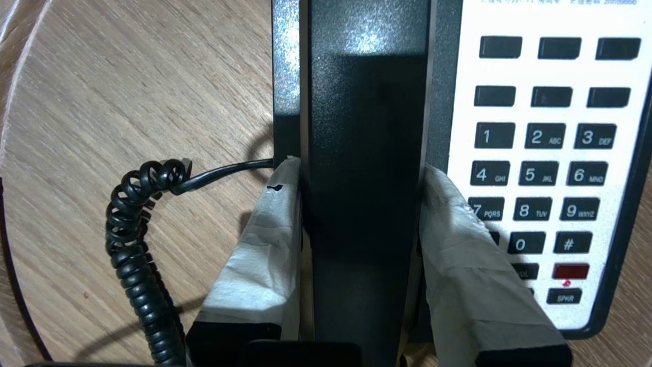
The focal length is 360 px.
> Can you measure the surface at x=159, y=306 to the white keypad near x=548, y=168? Give it in inches.
8.2 inches
> Give me the range from the camera to the round wooden table near x=105, y=95. Give it in inches.
7.4 inches
> Work out how far the white keypad near x=548, y=168 is from the camera's viewpoint. Give it in inches.
6.7 inches
> If I'm looking through this camera, how far away is the surface at x=54, y=215? Give it in inches.
7.6 inches
> Need depth of the surface at x=561, y=176 from the camera. Give it in inches.
6.7 inches
> Distance of the surface at x=151, y=186 from the lens? Give it in inches.
7.1 inches
